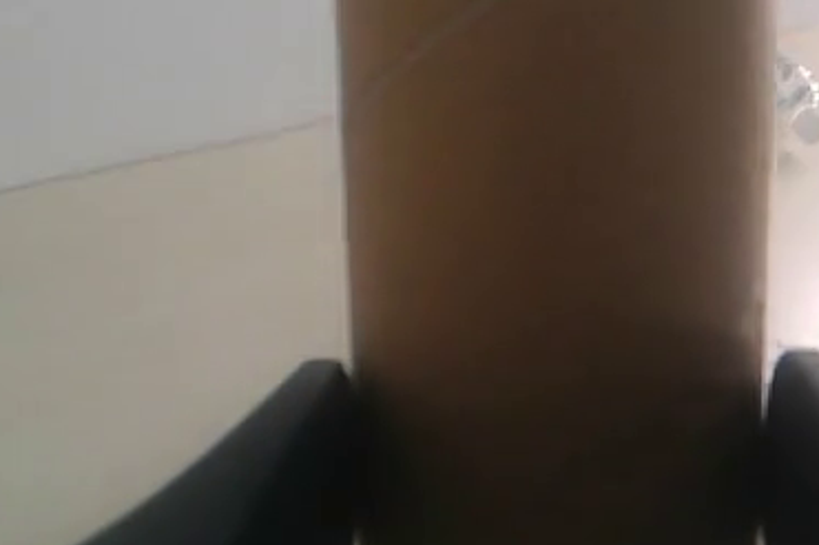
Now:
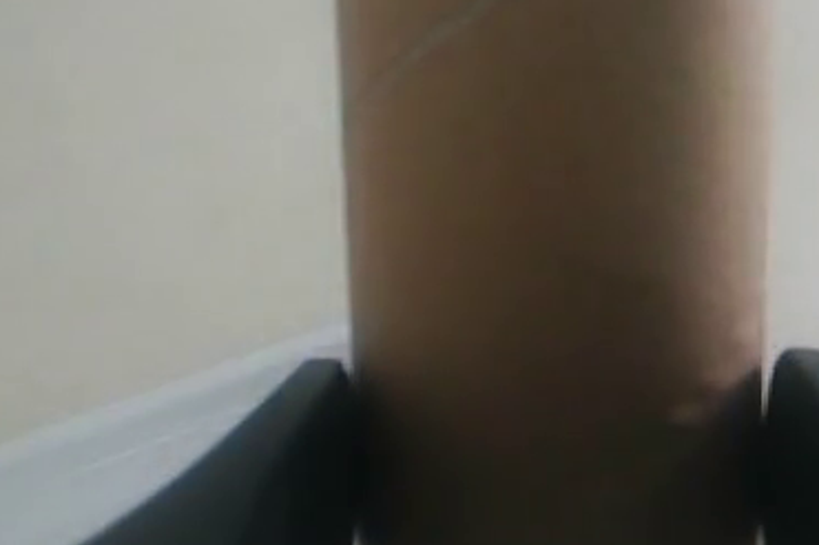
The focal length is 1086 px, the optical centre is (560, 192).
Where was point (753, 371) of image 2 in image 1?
on the gripper
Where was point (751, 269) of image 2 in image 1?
moved
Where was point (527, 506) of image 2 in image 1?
moved
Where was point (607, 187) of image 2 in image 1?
moved
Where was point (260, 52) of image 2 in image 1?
out of view
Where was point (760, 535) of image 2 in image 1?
on the gripper
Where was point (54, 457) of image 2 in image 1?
out of view
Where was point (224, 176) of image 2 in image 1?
out of view
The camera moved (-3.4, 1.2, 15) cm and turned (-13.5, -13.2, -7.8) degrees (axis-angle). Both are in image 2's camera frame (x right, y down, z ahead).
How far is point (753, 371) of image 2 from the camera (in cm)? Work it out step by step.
In image 1: it moves with the camera, so can't triangulate
Depth by eye ≈ 11.1 cm
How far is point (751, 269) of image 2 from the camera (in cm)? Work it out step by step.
In image 1: it moved, so can't triangulate
Depth by eye ≈ 10.8 cm
